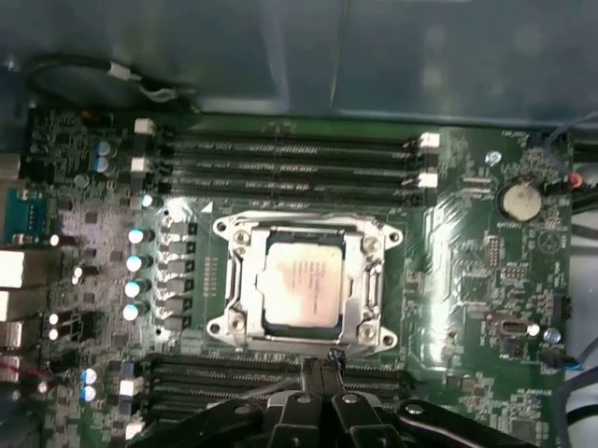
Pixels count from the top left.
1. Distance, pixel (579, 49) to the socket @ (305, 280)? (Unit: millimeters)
147
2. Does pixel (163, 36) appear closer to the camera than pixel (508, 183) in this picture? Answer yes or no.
yes
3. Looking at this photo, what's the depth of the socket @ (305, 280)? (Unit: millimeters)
197
